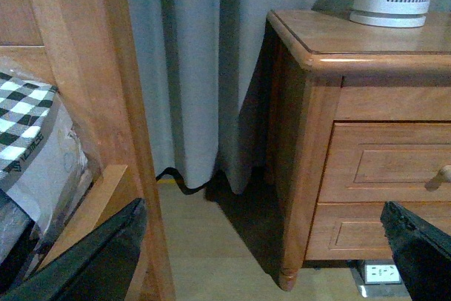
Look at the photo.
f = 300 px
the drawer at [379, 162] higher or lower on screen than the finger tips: Higher.
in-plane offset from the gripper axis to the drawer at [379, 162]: 20.2 cm right; 16.6 cm down.
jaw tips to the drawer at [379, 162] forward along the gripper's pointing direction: 28.8 cm.
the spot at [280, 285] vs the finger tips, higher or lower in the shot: Lower.
